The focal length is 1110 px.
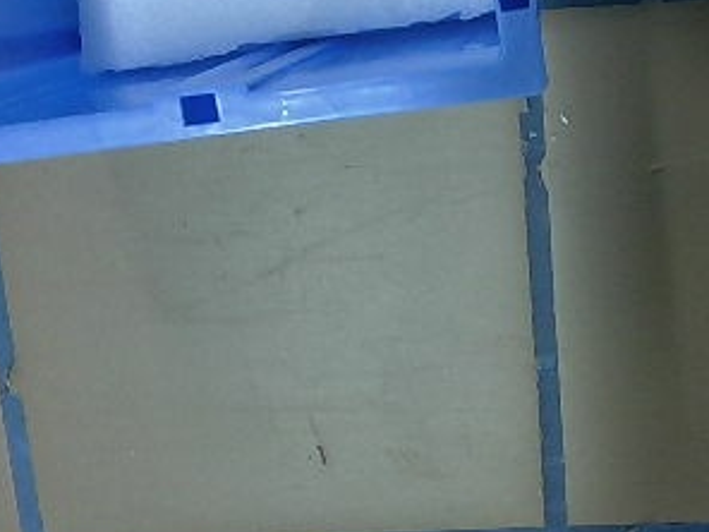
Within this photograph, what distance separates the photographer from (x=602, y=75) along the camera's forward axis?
17.30 inches

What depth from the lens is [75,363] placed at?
1.697 feet

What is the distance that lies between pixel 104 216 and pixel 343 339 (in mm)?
115

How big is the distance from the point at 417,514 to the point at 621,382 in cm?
11.0

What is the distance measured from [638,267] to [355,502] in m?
0.166

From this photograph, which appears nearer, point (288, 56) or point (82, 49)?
point (288, 56)

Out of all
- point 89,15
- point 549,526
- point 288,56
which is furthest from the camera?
point 549,526

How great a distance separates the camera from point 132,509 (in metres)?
0.533

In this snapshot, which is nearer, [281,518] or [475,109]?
[475,109]

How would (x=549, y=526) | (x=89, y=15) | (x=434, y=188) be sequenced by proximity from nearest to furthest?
(x=89, y=15) → (x=434, y=188) → (x=549, y=526)

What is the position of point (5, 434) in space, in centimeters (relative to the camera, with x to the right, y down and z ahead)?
(-15.5, 7.5, 53.3)

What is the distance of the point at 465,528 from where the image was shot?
1.663 ft

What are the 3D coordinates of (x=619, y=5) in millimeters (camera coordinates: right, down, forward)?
(105, -104, 430)

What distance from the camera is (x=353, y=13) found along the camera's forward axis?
1.372ft

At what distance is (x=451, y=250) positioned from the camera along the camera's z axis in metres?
0.472

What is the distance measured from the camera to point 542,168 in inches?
17.91

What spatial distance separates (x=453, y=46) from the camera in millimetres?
358

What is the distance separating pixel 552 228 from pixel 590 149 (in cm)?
3.7

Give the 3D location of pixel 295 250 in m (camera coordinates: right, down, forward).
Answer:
(-0.025, -0.007, 0.484)

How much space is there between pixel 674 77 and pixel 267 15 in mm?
164

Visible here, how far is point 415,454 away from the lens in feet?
1.644

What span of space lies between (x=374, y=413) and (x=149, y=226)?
12.7 centimetres
